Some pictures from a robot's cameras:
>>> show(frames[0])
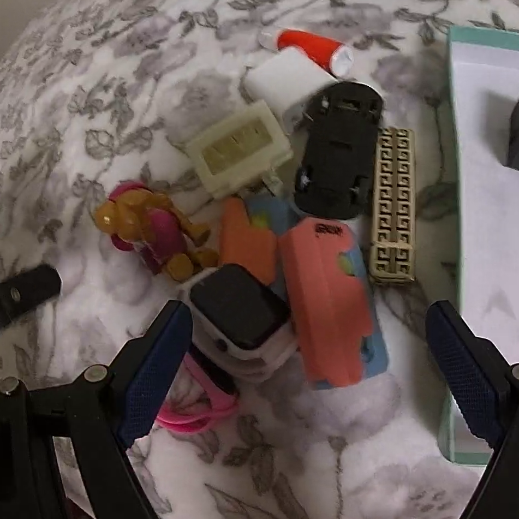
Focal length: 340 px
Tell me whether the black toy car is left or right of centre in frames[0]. right
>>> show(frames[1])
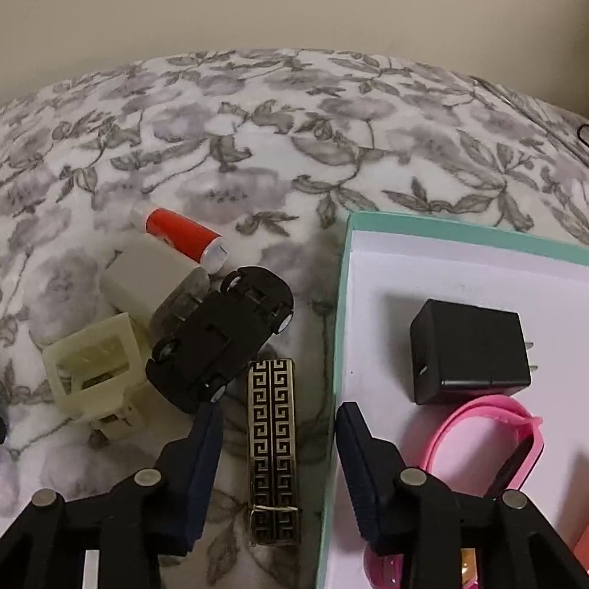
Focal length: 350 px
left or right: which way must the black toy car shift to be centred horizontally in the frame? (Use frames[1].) right
